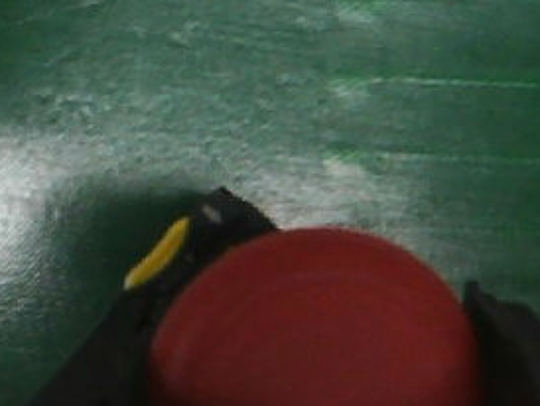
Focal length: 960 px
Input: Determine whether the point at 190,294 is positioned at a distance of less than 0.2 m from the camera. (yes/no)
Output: yes
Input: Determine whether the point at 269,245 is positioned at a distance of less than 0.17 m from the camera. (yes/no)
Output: yes
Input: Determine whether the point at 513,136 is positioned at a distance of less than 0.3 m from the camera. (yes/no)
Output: yes
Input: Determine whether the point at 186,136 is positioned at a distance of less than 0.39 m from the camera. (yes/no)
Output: yes
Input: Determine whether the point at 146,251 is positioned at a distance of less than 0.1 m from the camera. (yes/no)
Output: no
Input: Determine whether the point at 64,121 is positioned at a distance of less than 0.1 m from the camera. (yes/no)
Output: no
